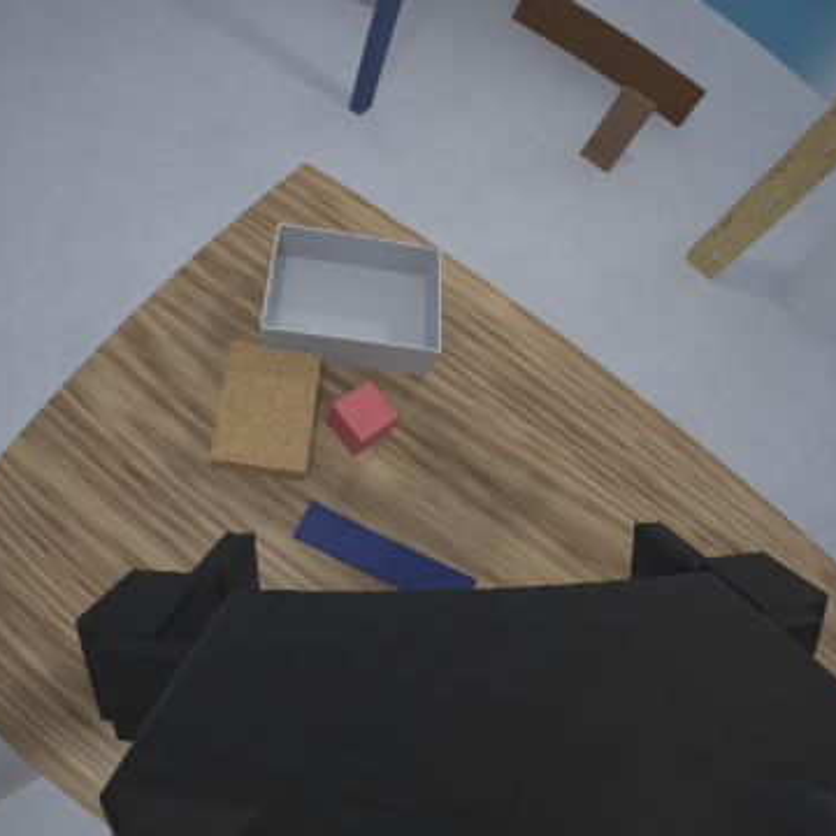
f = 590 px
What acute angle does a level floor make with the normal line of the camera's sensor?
63 degrees.
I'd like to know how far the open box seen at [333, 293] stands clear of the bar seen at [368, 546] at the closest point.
12 centimetres.
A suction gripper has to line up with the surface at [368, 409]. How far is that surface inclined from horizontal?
0 degrees.
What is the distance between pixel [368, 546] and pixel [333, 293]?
23 centimetres.
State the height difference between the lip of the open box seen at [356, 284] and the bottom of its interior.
4 centimetres.
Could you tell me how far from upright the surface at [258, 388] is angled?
90 degrees.
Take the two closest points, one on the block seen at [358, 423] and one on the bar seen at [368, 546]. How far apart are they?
5 centimetres.
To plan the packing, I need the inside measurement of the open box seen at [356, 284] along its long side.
15 centimetres.
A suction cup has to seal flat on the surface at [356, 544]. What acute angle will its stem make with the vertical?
0 degrees.
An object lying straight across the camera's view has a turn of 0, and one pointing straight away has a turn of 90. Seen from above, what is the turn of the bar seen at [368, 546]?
23 degrees.
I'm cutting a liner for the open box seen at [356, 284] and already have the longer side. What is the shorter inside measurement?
11 centimetres.
